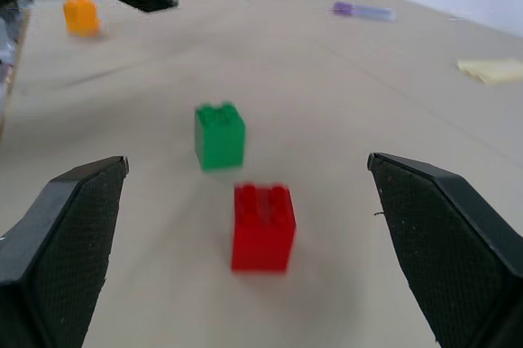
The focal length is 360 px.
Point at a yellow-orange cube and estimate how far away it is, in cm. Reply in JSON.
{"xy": [81, 15], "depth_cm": 47.6}
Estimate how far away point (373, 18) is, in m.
0.66
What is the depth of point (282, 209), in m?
0.18
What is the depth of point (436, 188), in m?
0.07
